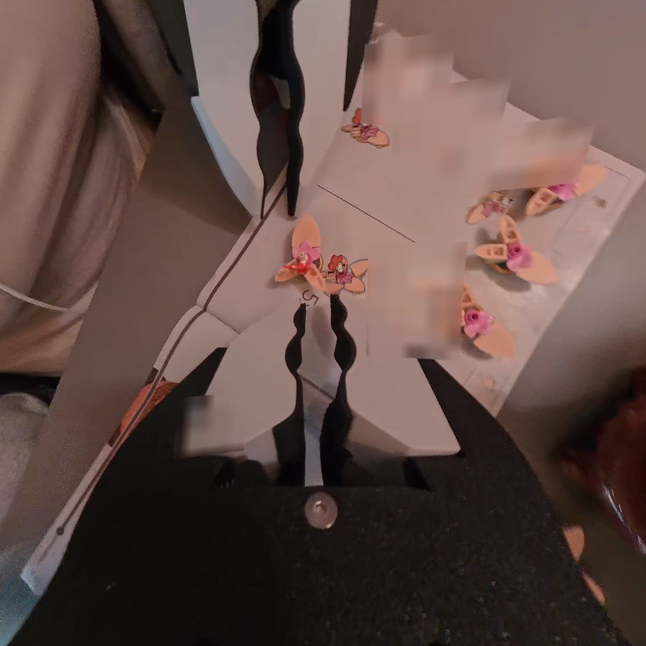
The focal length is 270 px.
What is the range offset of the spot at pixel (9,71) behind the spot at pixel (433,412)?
~1.9 in
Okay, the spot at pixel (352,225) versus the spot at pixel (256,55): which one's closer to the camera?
The spot at pixel (256,55)
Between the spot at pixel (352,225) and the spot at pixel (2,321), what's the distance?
~8.2 in
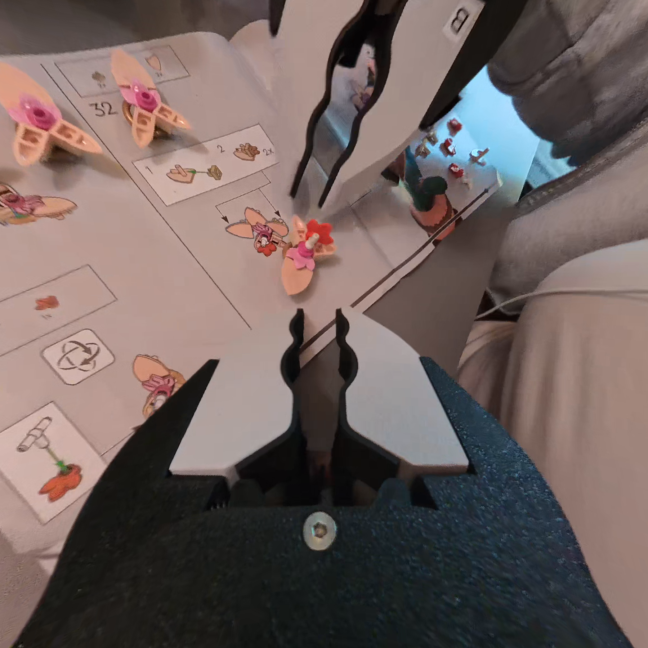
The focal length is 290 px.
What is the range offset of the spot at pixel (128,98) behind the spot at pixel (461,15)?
~0.8 in
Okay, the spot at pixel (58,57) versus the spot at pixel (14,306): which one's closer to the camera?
The spot at pixel (14,306)
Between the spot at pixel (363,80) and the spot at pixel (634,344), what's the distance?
~9.7 in
